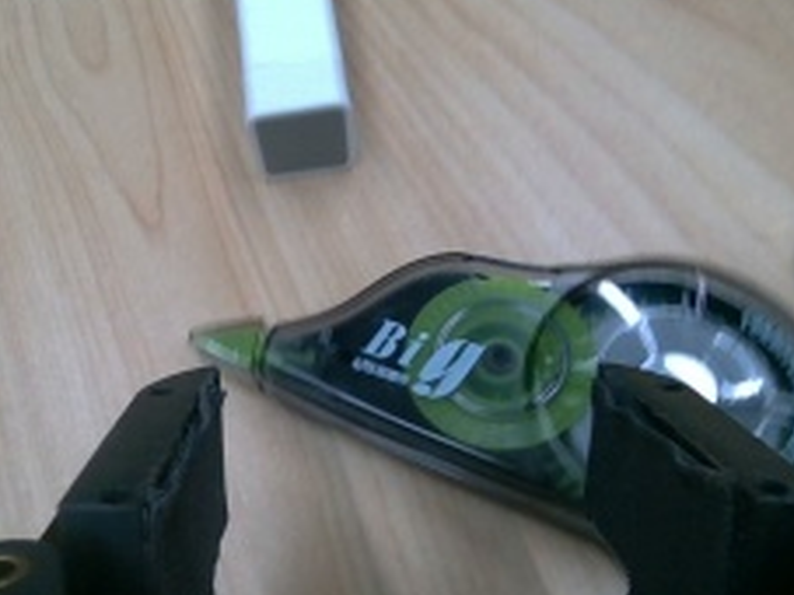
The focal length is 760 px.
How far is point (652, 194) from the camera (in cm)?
15.0
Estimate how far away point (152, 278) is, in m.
0.15
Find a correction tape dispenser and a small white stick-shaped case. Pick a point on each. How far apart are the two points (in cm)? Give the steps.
Correction tape dispenser: at (515, 383), depth: about 11.6 cm
Small white stick-shaped case: at (292, 54), depth: about 14.4 cm
Offset across the image: about 7.2 cm
Depth offset = 14.4 - 11.6 = 2.8 cm
Straight-line distance = sqrt(offset across the image^2 + depth offset^2) = sqrt(7.2^2 + 2.8^2) = 7.7 cm
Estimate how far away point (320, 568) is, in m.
0.12
